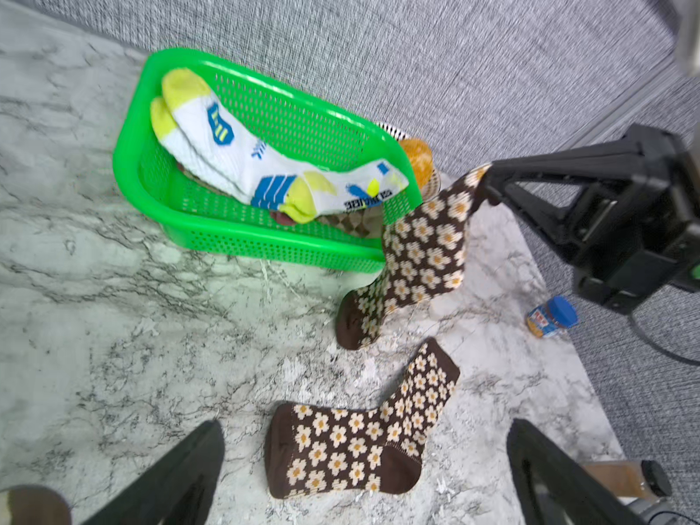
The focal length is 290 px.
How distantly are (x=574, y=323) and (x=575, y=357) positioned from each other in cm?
13.7

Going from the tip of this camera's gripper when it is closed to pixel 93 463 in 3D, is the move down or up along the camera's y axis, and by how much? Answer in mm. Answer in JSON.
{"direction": "down", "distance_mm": 97}

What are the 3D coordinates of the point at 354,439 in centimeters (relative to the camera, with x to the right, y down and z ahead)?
(0.5, 19.0, 33.3)

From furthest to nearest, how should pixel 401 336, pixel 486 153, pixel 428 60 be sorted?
pixel 486 153 > pixel 428 60 > pixel 401 336

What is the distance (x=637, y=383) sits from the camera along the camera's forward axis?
607mm

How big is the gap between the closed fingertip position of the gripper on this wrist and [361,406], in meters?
0.291

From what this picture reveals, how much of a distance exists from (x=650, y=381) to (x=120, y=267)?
0.941m

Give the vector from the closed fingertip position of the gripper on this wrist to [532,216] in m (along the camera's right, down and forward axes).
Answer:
(0.121, -0.081, 0.101)

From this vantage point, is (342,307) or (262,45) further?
(262,45)

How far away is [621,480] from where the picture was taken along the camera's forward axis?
0.421m

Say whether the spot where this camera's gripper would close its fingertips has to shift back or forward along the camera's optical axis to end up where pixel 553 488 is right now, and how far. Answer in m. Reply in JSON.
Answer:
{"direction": "back", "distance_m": 0.025}

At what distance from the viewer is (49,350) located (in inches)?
10.11

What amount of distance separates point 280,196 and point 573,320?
577mm

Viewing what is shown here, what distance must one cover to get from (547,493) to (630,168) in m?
0.159

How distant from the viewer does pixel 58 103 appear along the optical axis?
36.9 cm

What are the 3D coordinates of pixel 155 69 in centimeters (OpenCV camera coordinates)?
(-21.2, -19.7, 33.2)

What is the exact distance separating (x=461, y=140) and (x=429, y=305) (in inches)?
18.34

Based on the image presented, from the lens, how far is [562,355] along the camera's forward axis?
608 millimetres

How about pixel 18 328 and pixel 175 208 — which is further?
pixel 175 208

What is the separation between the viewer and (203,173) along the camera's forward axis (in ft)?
1.157

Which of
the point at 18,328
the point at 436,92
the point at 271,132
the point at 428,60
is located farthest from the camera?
the point at 436,92

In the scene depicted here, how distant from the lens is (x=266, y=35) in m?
0.528

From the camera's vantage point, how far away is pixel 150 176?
315mm

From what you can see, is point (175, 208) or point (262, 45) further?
point (262, 45)

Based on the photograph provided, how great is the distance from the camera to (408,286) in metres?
0.264

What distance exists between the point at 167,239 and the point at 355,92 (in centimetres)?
47.1

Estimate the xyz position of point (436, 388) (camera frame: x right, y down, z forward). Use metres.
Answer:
(0.125, 0.168, 0.412)
